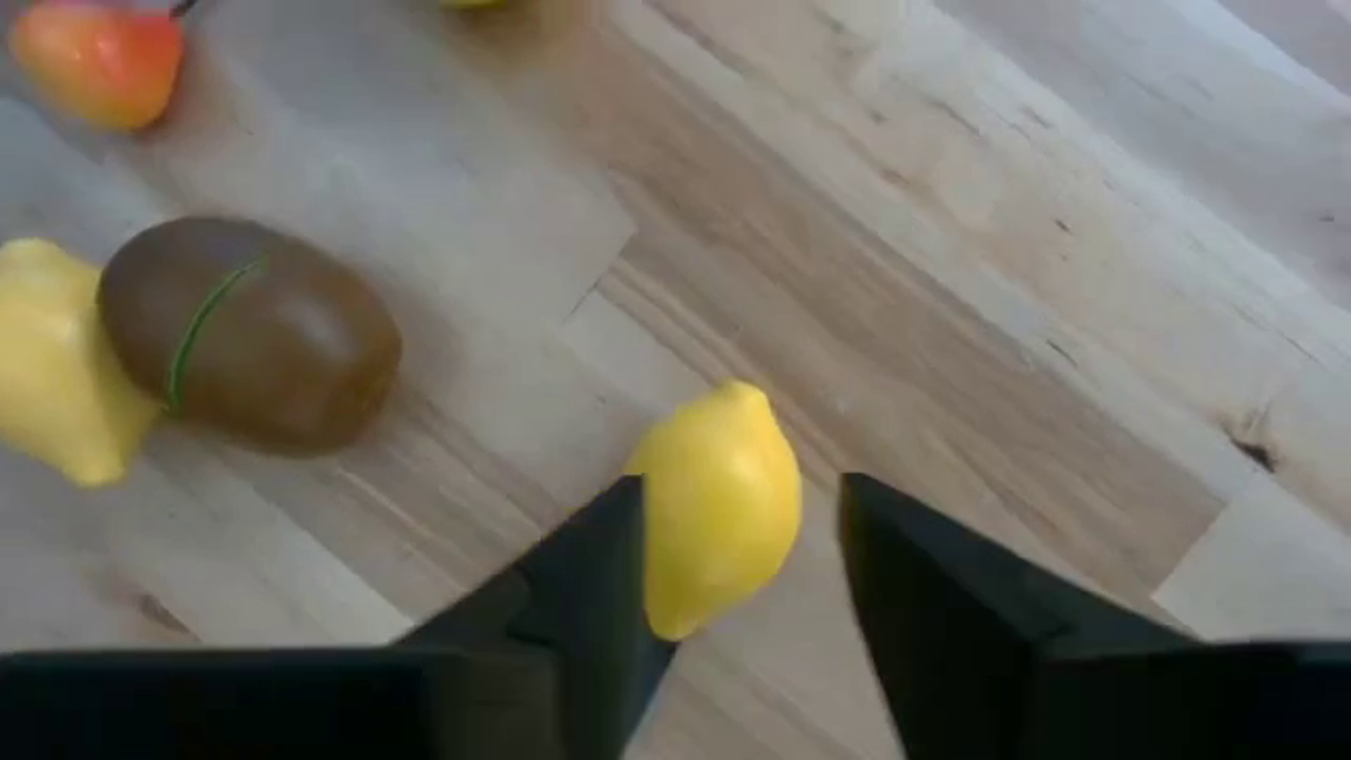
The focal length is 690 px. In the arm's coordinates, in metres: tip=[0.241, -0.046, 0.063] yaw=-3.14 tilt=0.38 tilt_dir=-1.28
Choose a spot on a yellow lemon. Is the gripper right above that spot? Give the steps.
Yellow lemon: at (718, 507)
Spot straight below the gripper: (760, 467)
Error right in the picture: about -0.008 m
Error up in the picture: about -0.009 m
Picture right, in the arm's axes = (cos(yaw), sin(yaw)) = (cos(-3.14), sin(-3.14)) = (-1.000, -0.002)
Picture up, in the arm's axes = (-sin(yaw), cos(yaw)) = (0.002, -1.000)
Move = error right * picture right + error up * picture up = -0.008 * (-1.000, -0.002) + (-0.009) * (0.002, -1.000) = (0.008, 0.009) m
Goal = tip + move = (0.241, -0.046) + (0.008, 0.009) = (0.249, -0.037) m
Length of the move = sqrt(0.008^2 + 0.009^2) = 0.012 m
Lined up (within 0.02 m)? 0.012 < 0.02, so yes
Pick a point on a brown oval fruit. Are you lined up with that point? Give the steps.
Brown oval fruit: at (250, 334)
Spot straight below the gripper: (760, 467)
Error right in the picture: about -0.111 m
Error up in the picture: about 0.028 m
Picture right, in the arm's axes = (cos(yaw), sin(yaw)) = (cos(-3.14), sin(-3.14)) = (-1.000, -0.002)
Picture up, in the arm's axes = (-sin(yaw), cos(yaw)) = (0.002, -1.000)
Move = error right * picture right + error up * picture up = -0.111 * (-1.000, -0.002) + 0.028 * (0.002, -1.000) = (0.111, -0.028) m
Goal = tip + move = (0.241, -0.046) + (0.111, -0.028) = (0.352, -0.074) m
Length of the move = sqrt(0.111^2 + (-0.028)^2) = 0.114 m
Lined up (within 0.02 m)? 0.114 >= 0.02, so no
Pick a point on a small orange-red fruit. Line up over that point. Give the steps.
Small orange-red fruit: at (96, 60)
Spot straight below the gripper: (760, 467)
Error right in the picture: about -0.167 m
Error up in the picture: about 0.099 m
Picture right, in the arm's axes = (cos(yaw), sin(yaw)) = (cos(-3.14), sin(-3.14)) = (-1.000, -0.002)
Picture up, in the arm's axes = (-sin(yaw), cos(yaw)) = (0.002, -1.000)
Move = error right * picture right + error up * picture up = -0.167 * (-1.000, -0.002) + 0.099 * (0.002, -1.000) = (0.167, -0.099) m
Goal = tip + move = (0.241, -0.046) + (0.167, -0.099) = (0.408, -0.145) m
Length of the move = sqrt(0.167^2 + (-0.099)^2) = 0.194 m
Already lined up (within 0.02 m)? 0.194 >= 0.02, so no
